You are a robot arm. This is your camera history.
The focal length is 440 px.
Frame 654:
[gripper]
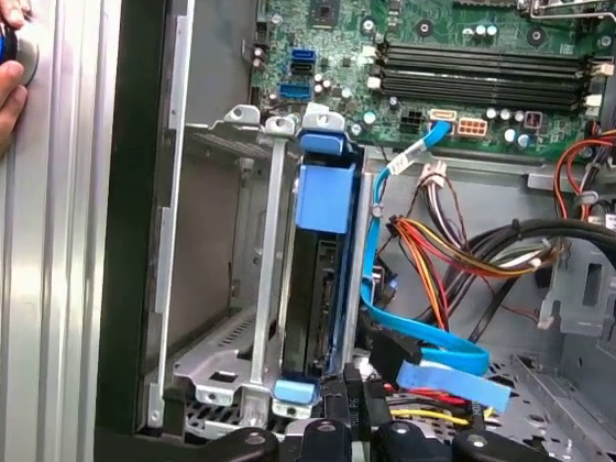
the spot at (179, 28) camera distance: 176 millimeters.
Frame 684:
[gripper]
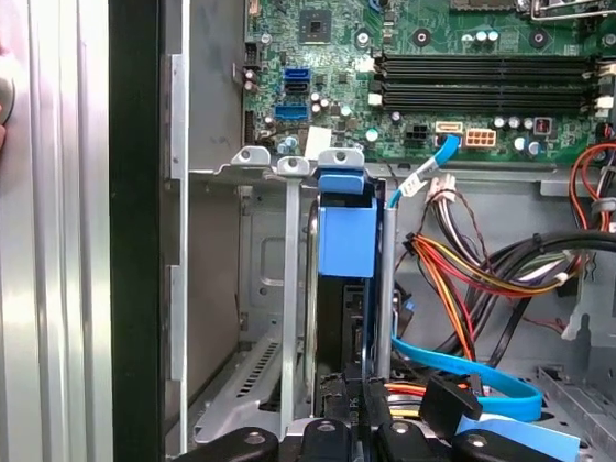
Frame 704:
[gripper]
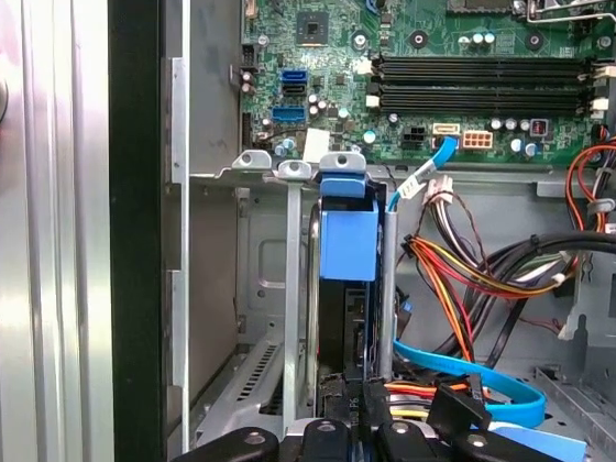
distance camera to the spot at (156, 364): 160 millimeters.
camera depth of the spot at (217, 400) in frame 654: 193 millimeters.
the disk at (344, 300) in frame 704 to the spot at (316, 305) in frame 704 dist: 12 millimeters.
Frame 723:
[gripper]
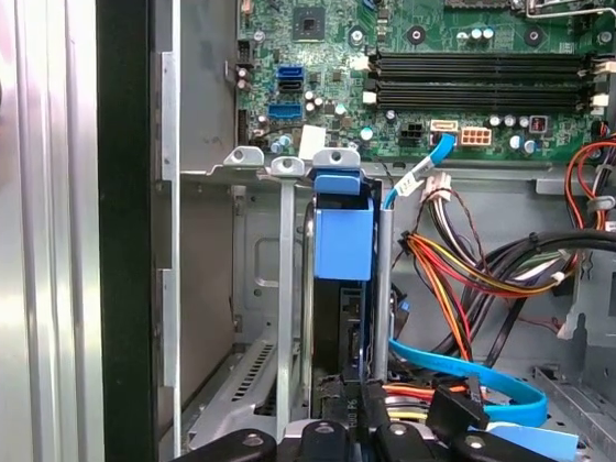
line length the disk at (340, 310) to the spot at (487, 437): 74 millimeters.
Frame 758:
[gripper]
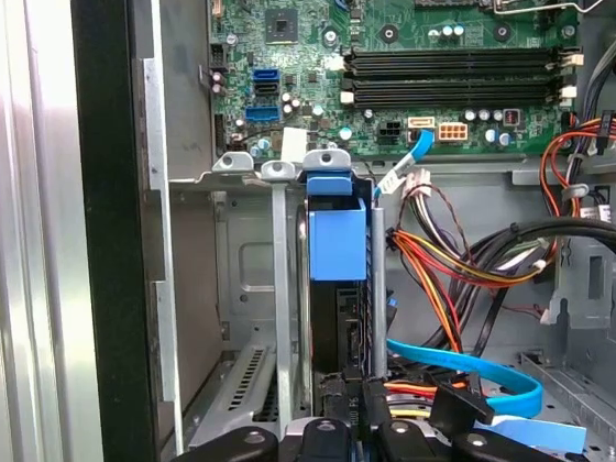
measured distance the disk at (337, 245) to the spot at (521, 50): 220 millimeters.
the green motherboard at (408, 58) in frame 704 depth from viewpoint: 288 millimeters.
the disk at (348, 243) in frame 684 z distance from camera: 165 millimeters.
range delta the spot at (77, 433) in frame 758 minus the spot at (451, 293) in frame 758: 78 millimeters.
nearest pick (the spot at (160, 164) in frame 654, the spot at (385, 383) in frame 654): The spot at (385, 383) in frame 654.
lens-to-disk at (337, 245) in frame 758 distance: 162 millimeters.
